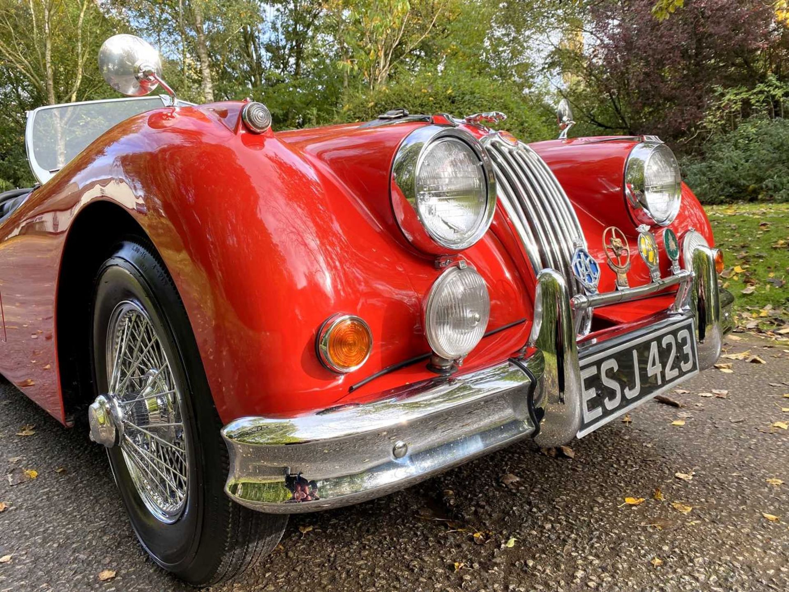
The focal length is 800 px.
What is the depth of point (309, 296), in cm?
120.0
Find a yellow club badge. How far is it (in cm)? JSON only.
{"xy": [649, 251], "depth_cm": 171.4}
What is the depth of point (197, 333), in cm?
123.2
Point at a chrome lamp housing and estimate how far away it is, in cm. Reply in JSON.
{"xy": [443, 188], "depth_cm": 132.9}
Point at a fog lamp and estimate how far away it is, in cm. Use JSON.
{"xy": [457, 312], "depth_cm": 129.0}
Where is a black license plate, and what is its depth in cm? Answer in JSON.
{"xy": [635, 373], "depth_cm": 147.7}
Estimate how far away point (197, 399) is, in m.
1.259
